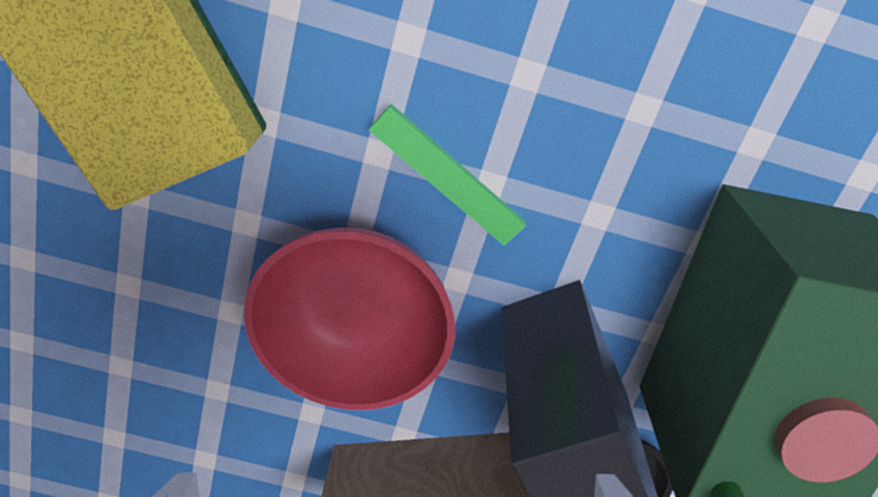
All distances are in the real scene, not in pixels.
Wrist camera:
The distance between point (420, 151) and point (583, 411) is 10.9 centimeters.
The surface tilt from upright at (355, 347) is 62 deg.
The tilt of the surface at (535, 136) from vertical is 90 deg.
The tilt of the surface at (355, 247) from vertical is 65 deg.
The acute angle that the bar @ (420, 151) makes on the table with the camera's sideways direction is 42 deg.
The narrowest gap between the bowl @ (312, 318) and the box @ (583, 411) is 1.9 centimeters.
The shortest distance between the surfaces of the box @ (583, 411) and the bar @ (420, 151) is 2.8 centimeters.
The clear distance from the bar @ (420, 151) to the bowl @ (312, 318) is 2.4 centimeters.
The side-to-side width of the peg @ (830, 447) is 3.0 centimeters.
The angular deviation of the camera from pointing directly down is 27 deg.
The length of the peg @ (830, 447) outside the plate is 0.6 centimeters.
